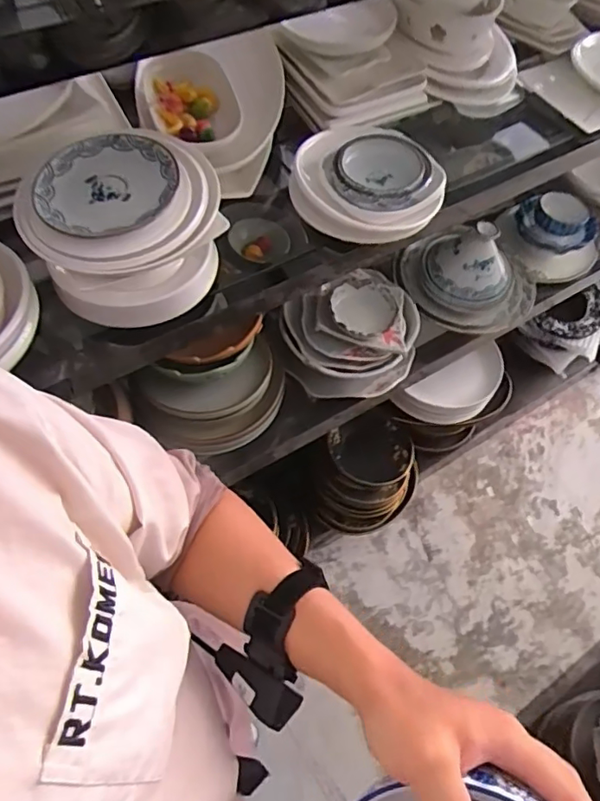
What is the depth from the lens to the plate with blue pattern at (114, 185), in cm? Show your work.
Opposite edges: (32, 183), (179, 183)
Real size across the view ≈ 18.3 cm
Size in pixels = 179 - 32 = 147 px
Focal length ≈ 540 px
Depth = focal length · real size / size in pixels = 540 · 18.3 / 147 = 67.2 cm
